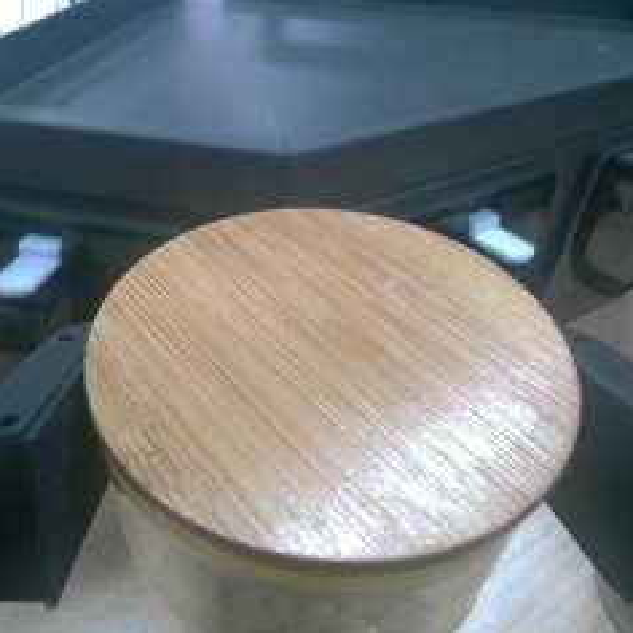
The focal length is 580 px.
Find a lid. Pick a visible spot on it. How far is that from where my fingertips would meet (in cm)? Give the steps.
Where the fingertips would meet: pixel (314, 358), depth ≈ 11.4 cm
Lid: pixel (328, 382), depth ≈ 7.1 cm
Ahead = object depth - fingertip depth = 7.1 - 11.4 = -4.3 cm
Right of the fingertips ≈ -0.2 cm
Down from the fingertips ≈ 0.0 cm
Total distance = sqrt(ahead^2 + right^2 + down^2) = sqrt((-4.3)^2 + (-0.2)^2 + 0.0^2) = 4.3 cm
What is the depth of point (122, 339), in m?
0.075
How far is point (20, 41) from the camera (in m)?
0.208
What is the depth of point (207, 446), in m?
0.064
